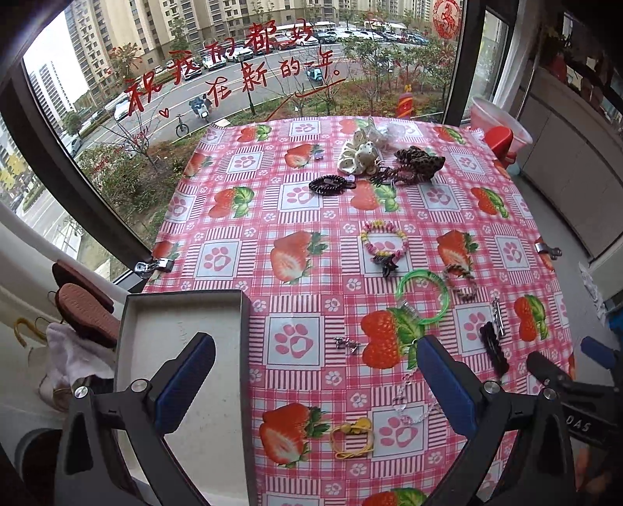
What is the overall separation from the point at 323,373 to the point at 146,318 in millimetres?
286

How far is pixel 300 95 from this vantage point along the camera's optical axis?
0.649 m

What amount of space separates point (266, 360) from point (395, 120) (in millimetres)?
624

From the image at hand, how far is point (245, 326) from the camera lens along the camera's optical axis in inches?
11.20

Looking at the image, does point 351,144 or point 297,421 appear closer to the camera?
point 297,421

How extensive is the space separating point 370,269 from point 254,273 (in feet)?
0.547

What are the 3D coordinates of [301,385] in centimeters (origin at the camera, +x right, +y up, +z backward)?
(-1.5, -14.3, -26.3)

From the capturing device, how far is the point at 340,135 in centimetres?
49.7

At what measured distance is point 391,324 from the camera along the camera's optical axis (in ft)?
0.952

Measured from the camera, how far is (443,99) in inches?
37.19

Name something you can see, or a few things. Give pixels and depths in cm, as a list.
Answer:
- yellow elastic (352, 438): 22.7 cm
- grey open box (175, 327): 29.9 cm

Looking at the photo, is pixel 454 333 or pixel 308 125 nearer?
pixel 454 333

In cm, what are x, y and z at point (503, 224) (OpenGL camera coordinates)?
(36.3, 8.1, -35.1)

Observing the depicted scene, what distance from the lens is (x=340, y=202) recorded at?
1.288ft

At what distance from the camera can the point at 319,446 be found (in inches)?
8.85

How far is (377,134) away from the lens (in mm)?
436

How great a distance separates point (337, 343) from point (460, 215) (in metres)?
0.309

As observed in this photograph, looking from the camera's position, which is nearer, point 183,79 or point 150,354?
point 150,354
